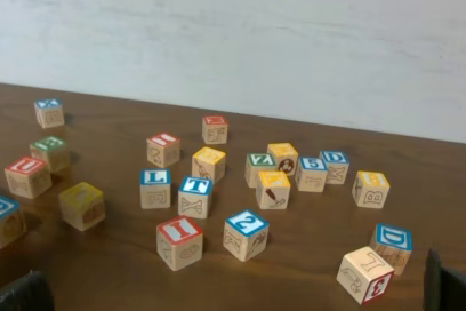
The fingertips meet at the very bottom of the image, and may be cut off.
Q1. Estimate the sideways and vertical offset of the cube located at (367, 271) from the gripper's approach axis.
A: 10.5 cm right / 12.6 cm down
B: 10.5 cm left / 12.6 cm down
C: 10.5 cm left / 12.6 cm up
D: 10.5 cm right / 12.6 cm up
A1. A

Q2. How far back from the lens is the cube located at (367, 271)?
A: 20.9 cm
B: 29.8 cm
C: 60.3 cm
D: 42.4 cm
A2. B

